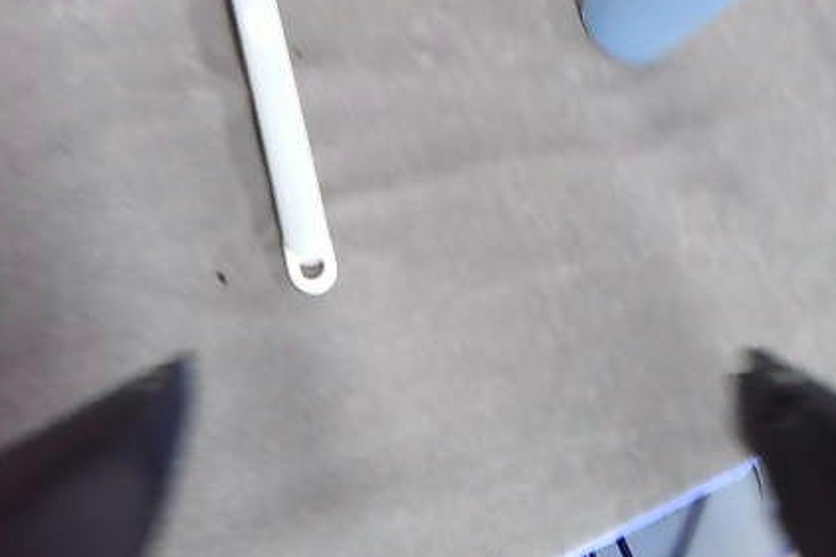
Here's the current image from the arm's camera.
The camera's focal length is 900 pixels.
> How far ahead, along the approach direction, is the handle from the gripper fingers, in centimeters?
About 24.6 cm
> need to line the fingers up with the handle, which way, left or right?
Left
